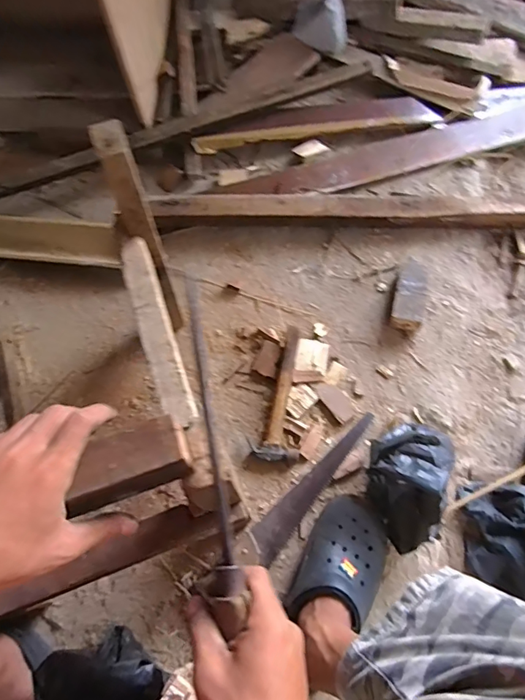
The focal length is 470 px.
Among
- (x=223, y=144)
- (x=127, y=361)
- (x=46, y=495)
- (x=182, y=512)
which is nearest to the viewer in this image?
(x=46, y=495)

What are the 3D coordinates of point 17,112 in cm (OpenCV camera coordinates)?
(-63.4, -61.3, 120.8)

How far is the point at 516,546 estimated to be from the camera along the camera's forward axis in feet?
2.310

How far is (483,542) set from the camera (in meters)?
0.739

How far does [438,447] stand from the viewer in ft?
2.265

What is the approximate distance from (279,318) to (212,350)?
0.141m

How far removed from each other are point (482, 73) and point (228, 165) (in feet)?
2.142

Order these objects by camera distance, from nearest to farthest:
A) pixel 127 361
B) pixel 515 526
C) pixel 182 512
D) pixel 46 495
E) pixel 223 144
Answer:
pixel 46 495 → pixel 182 512 → pixel 515 526 → pixel 127 361 → pixel 223 144

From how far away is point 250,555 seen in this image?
28.45 inches

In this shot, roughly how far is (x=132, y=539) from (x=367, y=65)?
1.174 m

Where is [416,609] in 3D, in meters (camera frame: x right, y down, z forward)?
(0.169, 0.285, 0.512)

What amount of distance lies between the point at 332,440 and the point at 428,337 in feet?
0.906

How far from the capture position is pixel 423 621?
0.492m

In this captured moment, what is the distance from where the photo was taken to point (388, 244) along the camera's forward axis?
971 millimetres

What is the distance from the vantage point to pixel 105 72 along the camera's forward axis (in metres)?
1.376

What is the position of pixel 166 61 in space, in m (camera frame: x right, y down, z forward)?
(-0.239, -0.717, 1.159)

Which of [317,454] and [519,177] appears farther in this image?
[519,177]

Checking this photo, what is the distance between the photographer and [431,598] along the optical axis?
50.8cm

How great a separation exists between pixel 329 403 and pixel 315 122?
67.7 centimetres

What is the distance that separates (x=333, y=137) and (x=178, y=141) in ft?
1.179

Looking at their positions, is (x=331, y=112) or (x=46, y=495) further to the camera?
(x=331, y=112)

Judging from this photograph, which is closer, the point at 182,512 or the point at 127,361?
the point at 182,512

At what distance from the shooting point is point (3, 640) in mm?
627
